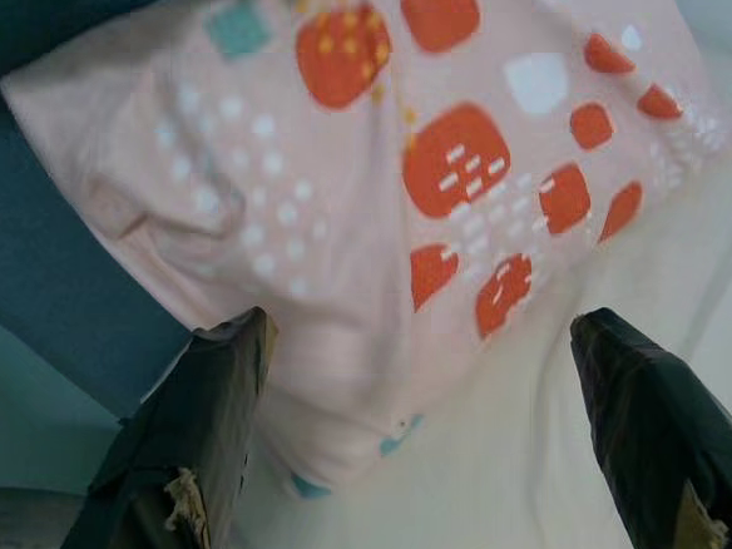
Estimate the distance from the camera to point (298, 495).
=> around 41.1 centimetres
Estimate the distance from the camera to point (638, 161).
=> around 44.8 centimetres
Estimate the distance from the camera to point (730, 278).
=> around 48.7 centimetres
Estimate the distance from the camera to point (549, 149).
=> around 39.2 centimetres
